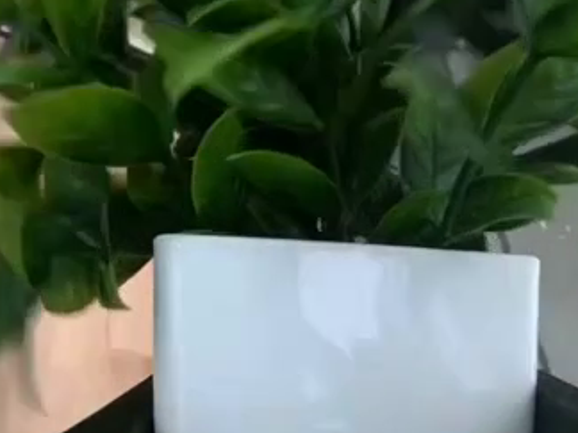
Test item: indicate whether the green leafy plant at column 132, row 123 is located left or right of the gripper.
The side of the gripper that the green leafy plant at column 132, row 123 is on is the left.
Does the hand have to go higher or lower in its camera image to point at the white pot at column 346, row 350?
In this camera frame, the fingers aim at the white pot at column 346, row 350 once they move up.
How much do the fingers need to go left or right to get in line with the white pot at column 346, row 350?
Centering the tool tip on the white pot at column 346, row 350 calls for a sideways translation of 0.4 cm to the left.
